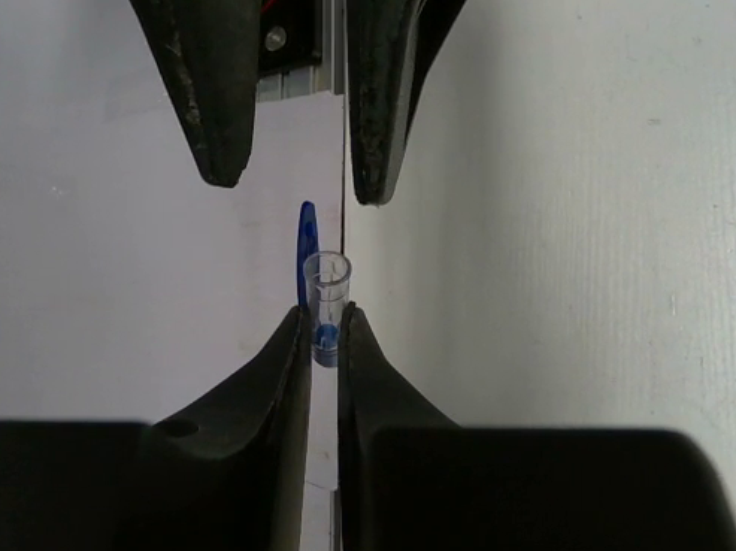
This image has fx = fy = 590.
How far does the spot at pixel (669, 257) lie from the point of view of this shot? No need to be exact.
33cm

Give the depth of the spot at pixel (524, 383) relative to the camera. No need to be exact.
36cm

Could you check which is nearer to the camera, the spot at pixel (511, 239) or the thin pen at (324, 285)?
the thin pen at (324, 285)

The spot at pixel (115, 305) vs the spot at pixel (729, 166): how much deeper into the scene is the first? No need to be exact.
22cm

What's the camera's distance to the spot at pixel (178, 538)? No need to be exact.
4cm

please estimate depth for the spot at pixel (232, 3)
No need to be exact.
11cm

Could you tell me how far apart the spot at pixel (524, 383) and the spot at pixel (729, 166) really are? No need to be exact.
16cm

